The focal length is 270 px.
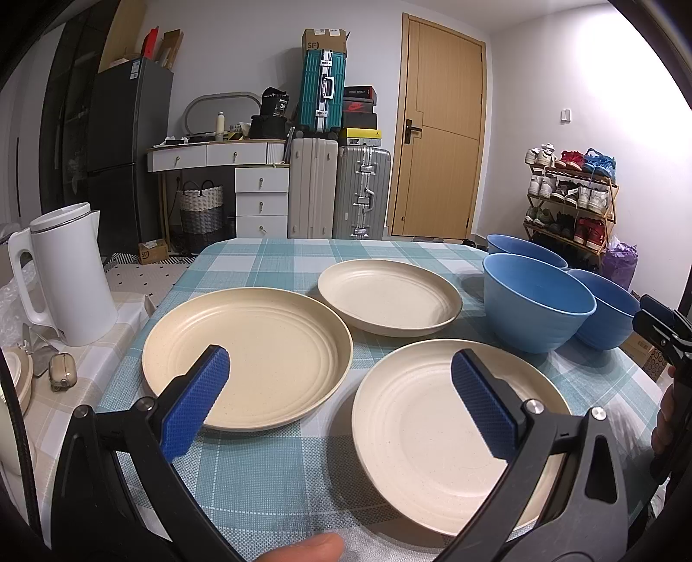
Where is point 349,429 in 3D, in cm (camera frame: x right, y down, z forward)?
(1.1, 14.9, 21.5)

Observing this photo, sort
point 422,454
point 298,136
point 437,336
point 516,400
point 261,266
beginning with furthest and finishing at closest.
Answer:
1. point 298,136
2. point 261,266
3. point 437,336
4. point 422,454
5. point 516,400

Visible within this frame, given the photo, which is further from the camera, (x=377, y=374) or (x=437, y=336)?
(x=437, y=336)

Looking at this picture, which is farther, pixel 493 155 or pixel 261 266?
pixel 493 155

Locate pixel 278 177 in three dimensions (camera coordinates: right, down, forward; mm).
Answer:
(-467, -725, 1957)

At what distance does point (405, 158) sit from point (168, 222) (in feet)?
8.493

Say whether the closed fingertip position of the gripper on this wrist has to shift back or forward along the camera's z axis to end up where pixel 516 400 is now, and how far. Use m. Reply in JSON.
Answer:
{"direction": "back", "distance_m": 0.066}

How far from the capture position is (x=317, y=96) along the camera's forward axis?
1.834 m

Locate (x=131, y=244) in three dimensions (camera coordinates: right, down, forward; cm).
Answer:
(-177.1, -21.8, 175.9)

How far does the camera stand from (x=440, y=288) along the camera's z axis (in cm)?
46.6

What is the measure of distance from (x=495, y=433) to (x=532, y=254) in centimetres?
64.0

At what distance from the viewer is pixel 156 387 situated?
0.613 ft

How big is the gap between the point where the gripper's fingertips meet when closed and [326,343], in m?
0.195

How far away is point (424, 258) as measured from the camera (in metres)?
0.679

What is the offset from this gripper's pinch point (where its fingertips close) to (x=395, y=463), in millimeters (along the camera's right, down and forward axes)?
(46, 122, 39)

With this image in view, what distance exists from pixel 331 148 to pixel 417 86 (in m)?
1.577

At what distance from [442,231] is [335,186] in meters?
1.716

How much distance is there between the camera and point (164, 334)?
266mm

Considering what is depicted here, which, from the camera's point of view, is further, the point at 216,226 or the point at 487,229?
the point at 487,229

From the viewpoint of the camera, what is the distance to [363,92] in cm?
205.5

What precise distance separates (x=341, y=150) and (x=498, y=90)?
8.482ft

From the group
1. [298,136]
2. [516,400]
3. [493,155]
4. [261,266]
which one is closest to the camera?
[516,400]

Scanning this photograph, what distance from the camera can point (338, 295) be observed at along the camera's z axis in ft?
1.465

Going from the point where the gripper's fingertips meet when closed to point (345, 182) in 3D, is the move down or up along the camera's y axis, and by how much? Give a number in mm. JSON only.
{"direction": "up", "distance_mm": 732}

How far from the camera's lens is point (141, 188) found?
5.656 ft

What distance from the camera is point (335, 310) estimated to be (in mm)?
361

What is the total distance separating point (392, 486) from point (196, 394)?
0.160 meters
